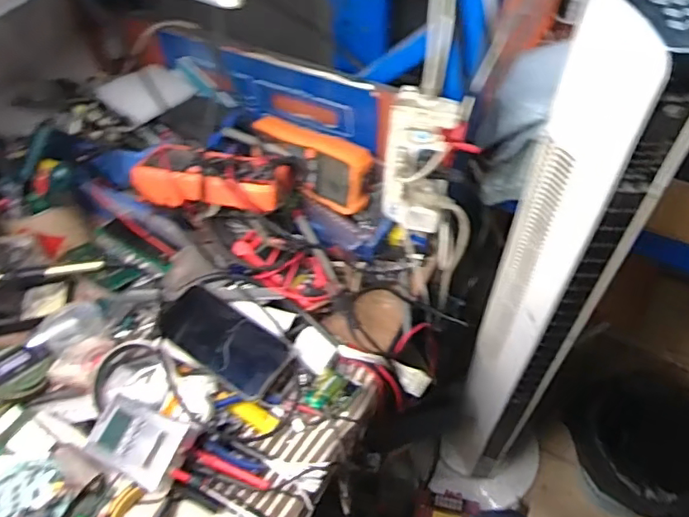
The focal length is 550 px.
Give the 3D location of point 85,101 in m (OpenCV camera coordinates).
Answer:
(-0.356, -0.217, 0.763)

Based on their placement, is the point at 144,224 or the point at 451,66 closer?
the point at 451,66

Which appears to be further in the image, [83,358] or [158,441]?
[83,358]

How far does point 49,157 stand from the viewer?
69.9 centimetres

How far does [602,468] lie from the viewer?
101.7cm

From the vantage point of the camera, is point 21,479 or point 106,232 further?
point 106,232

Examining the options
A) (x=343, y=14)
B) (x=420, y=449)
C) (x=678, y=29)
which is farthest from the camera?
(x=420, y=449)

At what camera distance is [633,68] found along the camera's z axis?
0.436 meters

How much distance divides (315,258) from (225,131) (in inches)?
8.99

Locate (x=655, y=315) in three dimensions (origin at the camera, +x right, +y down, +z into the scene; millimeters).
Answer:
(788, 143, 1405)

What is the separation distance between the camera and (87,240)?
764mm

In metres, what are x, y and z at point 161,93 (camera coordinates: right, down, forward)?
(-0.256, -0.230, 0.775)

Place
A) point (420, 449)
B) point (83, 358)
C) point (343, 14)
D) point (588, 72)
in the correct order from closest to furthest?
point (588, 72)
point (83, 358)
point (343, 14)
point (420, 449)

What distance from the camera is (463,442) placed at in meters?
1.073

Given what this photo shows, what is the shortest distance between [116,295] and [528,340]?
538 millimetres

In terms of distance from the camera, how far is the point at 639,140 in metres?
0.457

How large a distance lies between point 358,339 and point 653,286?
1.040 metres

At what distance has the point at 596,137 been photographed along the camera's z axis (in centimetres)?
50.7

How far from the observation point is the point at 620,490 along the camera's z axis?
1009mm

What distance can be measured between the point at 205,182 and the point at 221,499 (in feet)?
1.154

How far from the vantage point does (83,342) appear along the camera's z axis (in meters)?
0.655

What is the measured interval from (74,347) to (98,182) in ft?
0.718

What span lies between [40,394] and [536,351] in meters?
0.610
